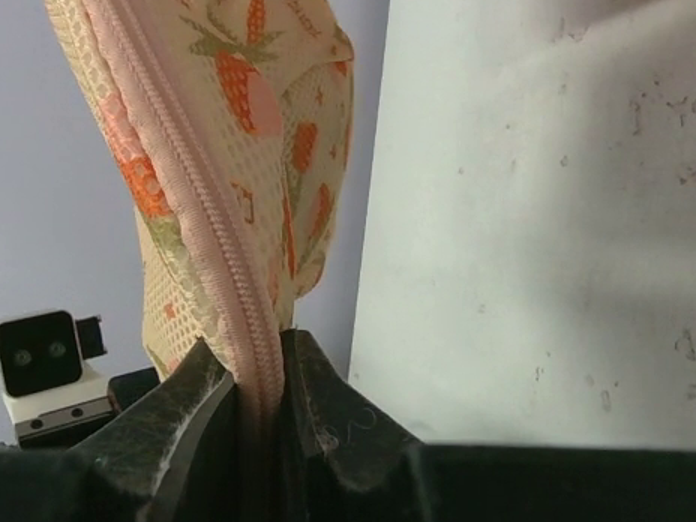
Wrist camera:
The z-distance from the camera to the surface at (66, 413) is 12 inches.
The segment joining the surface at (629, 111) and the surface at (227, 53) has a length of 12 inches.
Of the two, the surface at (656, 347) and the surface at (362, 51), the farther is the surface at (362, 51).
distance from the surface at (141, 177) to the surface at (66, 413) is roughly 10 inches
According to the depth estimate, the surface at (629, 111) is 14 inches from the camera.
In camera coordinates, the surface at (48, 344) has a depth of 13 inches.
